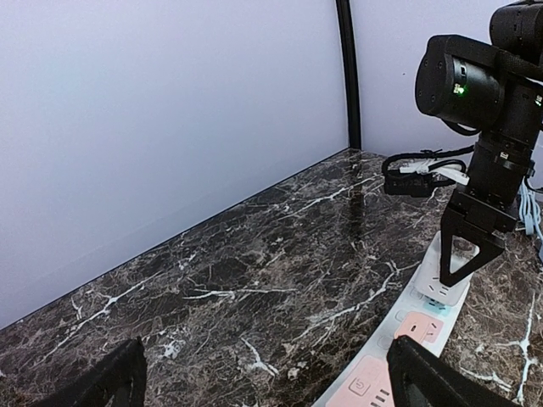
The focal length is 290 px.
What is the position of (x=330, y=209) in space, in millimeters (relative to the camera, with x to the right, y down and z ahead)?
(132, 9, 573)

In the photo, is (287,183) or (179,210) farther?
(287,183)

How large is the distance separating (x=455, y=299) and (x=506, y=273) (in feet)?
0.582

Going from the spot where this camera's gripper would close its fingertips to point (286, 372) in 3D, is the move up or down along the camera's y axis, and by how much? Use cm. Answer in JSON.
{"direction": "down", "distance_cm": 13.4}

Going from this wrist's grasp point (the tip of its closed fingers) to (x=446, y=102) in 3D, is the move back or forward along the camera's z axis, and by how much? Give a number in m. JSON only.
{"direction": "forward", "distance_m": 0.081}

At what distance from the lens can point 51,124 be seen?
38.4cm

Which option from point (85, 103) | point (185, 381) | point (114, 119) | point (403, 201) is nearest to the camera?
point (185, 381)

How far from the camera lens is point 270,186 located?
733 millimetres

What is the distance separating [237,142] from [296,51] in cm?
28.9

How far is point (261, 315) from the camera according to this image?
36.8 cm

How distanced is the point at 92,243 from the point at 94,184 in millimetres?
116

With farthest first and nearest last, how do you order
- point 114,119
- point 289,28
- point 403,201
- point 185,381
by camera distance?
1. point 289,28
2. point 403,201
3. point 114,119
4. point 185,381

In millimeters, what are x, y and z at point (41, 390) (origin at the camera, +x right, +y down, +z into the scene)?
(-314, 262, 265)

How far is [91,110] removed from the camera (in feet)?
1.387

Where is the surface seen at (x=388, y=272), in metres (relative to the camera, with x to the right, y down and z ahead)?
(0.182, 0.100, 0.395)

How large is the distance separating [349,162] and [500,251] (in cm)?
59.1

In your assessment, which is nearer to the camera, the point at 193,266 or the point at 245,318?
the point at 245,318

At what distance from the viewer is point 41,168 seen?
1.286 feet

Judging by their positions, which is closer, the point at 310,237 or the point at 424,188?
the point at 424,188

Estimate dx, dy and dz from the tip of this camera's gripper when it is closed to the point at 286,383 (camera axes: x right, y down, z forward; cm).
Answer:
(2.1, 14.1, 18.3)

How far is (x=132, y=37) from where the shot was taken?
42.5 centimetres

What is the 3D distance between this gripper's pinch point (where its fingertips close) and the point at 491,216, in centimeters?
21.6

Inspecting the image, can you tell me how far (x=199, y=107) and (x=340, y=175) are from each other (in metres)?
0.368

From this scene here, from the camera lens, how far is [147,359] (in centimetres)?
32.1

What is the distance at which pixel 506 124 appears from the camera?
177mm

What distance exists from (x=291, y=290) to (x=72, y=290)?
1.413 feet

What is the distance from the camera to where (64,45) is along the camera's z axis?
35.5 centimetres
